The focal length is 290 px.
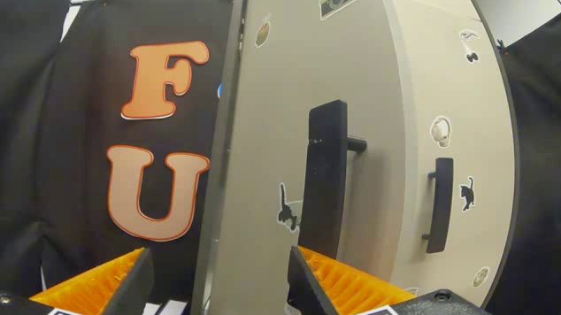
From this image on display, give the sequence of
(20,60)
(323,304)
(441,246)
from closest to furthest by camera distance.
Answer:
(323,304) < (441,246) < (20,60)

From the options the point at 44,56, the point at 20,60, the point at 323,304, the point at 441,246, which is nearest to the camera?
the point at 323,304

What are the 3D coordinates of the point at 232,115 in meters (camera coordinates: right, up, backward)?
(-0.062, 0.062, -0.359)

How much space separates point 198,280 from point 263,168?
7.53 inches

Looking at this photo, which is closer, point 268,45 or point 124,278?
point 124,278

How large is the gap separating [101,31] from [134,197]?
0.72 metres

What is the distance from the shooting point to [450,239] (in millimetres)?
354

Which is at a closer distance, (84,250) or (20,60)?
(20,60)

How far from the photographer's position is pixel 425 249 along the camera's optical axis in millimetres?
344

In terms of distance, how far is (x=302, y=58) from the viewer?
262 millimetres

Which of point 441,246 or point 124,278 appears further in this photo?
point 441,246

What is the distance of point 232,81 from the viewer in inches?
14.19

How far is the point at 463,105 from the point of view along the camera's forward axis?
392mm

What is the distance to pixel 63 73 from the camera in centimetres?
72.2

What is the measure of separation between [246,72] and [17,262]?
2.910 ft

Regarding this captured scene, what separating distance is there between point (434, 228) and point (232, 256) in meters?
0.26

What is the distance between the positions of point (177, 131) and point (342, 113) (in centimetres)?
71.7

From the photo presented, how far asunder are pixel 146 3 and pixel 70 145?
692mm

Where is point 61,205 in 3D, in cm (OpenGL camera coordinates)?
(-67.7, -20.4, -69.3)

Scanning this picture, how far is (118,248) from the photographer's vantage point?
0.76 m

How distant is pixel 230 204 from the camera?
33.5 centimetres

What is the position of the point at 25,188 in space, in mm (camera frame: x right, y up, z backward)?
(-738, -139, -583)

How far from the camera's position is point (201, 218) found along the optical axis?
0.79 meters
